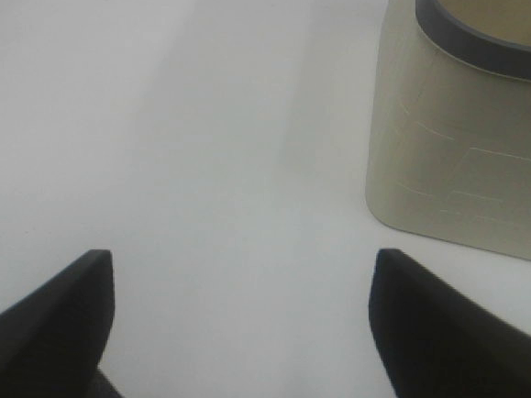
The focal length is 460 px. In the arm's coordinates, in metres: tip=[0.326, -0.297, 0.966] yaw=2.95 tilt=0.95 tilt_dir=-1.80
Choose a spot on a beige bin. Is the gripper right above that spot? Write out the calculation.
Beige bin: pixel (444, 142)
Going straight down, the gripper lands: below the picture
Gap right in the picture ≈ 0.140 m
Gap up in the picture ≈ 0.134 m
Picture right, in the arm's axes = (cos(yaw), sin(yaw)) = (cos(2.95), sin(2.95)) = (-0.982, 0.190)
Picture up, in the arm's axes = (-sin(yaw), cos(yaw)) = (-0.190, -0.982)
Move = gap right · picture right + gap up · picture up = 0.140 · (-0.982, 0.190) + 0.134 · (-0.190, -0.982) = (-0.163, -0.105) m
Goal = tip + move = (0.326, -0.297) + (-0.163, -0.105) = (0.163, -0.402) m
Length of the move = √((-0.163)² + (-0.105)²) = 0.194 m
Lined up (within 0.02 m)? 0.194 ≥ 0.02, so no
